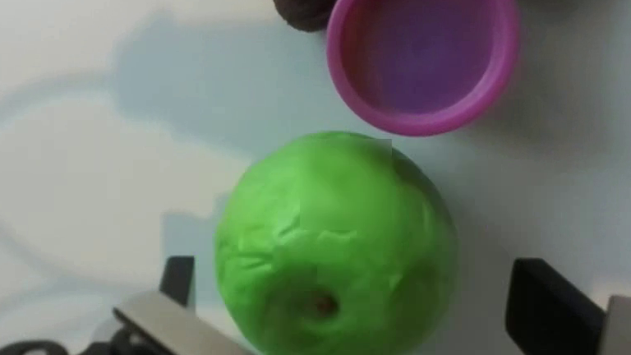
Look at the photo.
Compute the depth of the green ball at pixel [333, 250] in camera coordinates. 6.0 in.
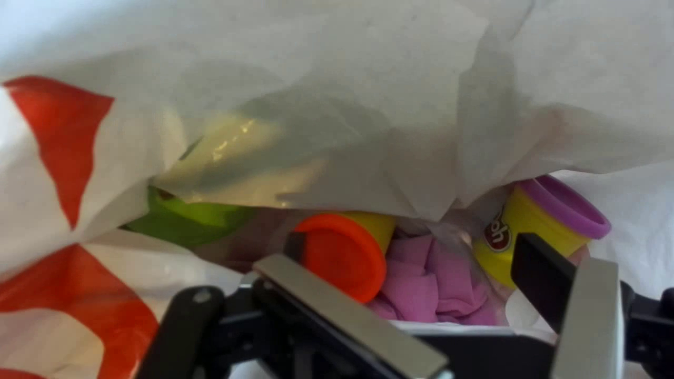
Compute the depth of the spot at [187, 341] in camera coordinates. 3.3 in.
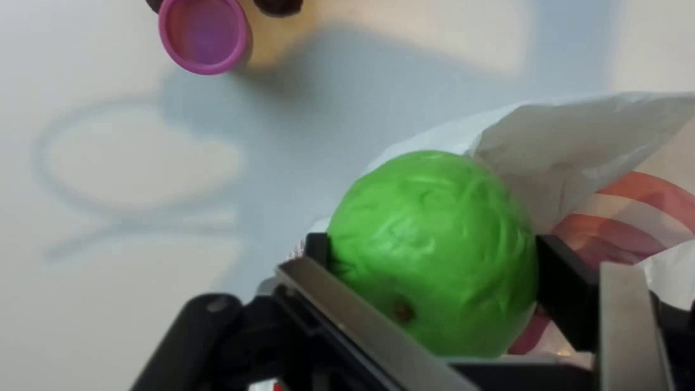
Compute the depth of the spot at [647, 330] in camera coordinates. 3.8 in.
